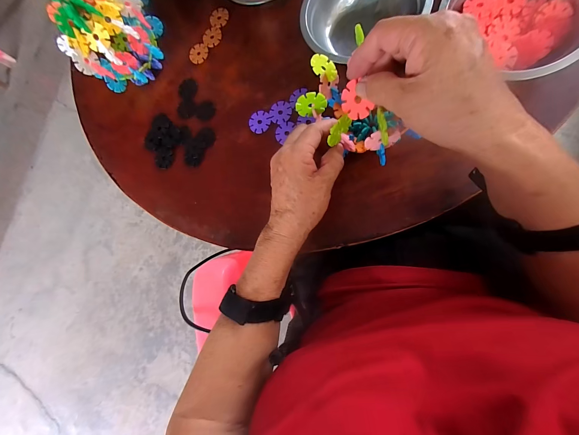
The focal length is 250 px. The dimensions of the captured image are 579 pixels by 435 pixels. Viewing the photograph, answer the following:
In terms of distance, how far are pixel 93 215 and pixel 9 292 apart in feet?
1.576

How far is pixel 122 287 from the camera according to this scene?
40.17 inches

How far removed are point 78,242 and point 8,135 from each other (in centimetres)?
63.5

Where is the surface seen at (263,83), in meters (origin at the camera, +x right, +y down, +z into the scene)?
(-0.037, -0.193, 0.367)

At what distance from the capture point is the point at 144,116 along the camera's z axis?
1.348 feet

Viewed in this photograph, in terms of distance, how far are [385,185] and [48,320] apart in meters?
1.481

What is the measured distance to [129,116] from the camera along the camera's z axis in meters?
0.413

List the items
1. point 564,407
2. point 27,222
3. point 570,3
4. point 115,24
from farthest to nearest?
point 27,222, point 115,24, point 570,3, point 564,407

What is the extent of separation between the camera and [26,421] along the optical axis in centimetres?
105.4

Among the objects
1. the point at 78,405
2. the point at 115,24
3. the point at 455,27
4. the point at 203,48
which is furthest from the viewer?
the point at 78,405

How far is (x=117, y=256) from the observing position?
3.390 ft

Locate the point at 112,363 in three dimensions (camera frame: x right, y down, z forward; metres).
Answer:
(-0.697, 0.577, 1.005)

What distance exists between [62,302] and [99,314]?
0.694ft

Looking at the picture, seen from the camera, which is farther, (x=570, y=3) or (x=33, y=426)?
(x=33, y=426)

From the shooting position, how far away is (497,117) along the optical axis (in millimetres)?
151

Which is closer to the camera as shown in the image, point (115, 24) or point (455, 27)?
point (455, 27)

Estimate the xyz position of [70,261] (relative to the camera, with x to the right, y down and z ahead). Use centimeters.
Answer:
(-91.7, 18.2, 106.4)

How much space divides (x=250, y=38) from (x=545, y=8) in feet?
1.145

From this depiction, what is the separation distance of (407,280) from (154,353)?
105.8 centimetres

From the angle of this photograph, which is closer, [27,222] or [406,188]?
[406,188]

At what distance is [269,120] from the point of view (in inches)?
14.04

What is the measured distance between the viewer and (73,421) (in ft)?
3.243

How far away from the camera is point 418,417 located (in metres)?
0.146
